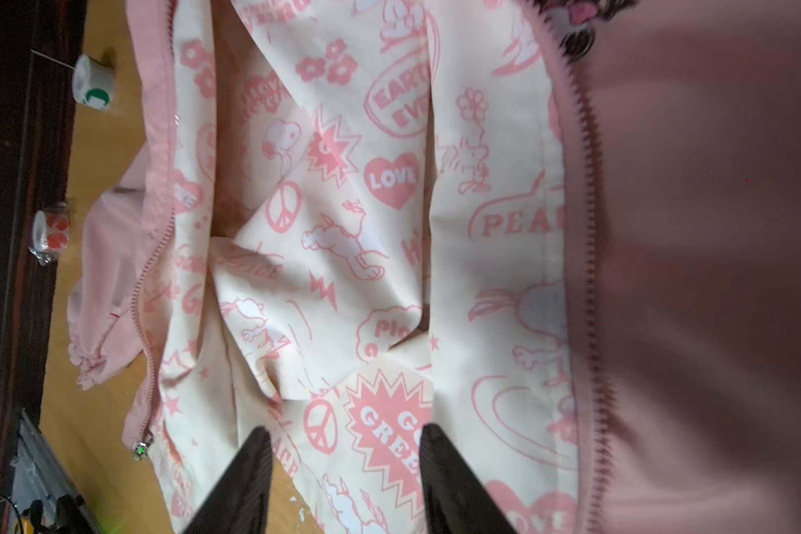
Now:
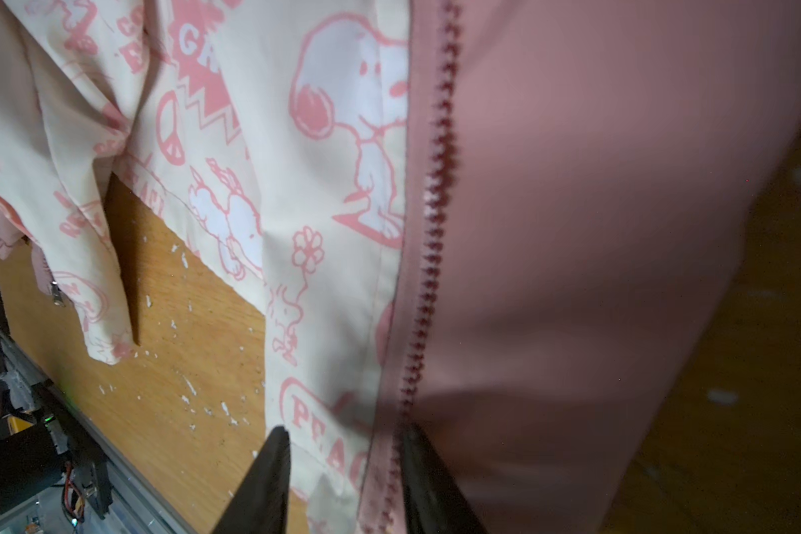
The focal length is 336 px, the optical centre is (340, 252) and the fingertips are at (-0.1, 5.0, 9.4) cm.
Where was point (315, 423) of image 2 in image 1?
out of view
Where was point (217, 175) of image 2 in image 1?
[367, 503]
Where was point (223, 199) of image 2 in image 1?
[364, 516]
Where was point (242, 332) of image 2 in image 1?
out of view
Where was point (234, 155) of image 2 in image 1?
[386, 500]
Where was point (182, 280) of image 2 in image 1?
[294, 528]
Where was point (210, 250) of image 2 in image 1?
[336, 533]
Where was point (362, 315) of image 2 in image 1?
out of view
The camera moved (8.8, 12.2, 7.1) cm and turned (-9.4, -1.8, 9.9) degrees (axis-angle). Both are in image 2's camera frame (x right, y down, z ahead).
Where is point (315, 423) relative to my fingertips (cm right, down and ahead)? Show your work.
Match in image 1: out of view, so can't triangulate
Estimated depth ≈ 11.0 cm
Right of the camera ≈ -0.8 cm
Down from the camera ≈ 5.2 cm
From the fingertips = (right, down, depth) − fingertips = (-0.8, 5.2, 11.0) − (-0.1, 5.0, 9.4) = (-0.7, 0.2, 1.6) cm
Is that point where the fingertips would close? maybe
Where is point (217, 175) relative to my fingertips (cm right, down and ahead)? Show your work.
Match in image 1: (367, 503)
Lens distortion: small, but non-square pixels can throw off triangulation
Estimated depth ≈ 13.2 cm
Right of the camera = (x − centre x) × depth ÷ focal length = (217 − 340) × 13.2 ÷ 336 = -4.8 cm
Down from the camera = (y − centre y) × depth ÷ focal length = (175 − 252) × 13.2 ÷ 336 = -3.0 cm
From the fingertips = (right, down, depth) − fingertips = (-4.8, -3.0, 13.2) − (-0.1, 5.0, 9.4) = (-4.7, -8.0, 3.8) cm
Is that point where the fingertips would close? no
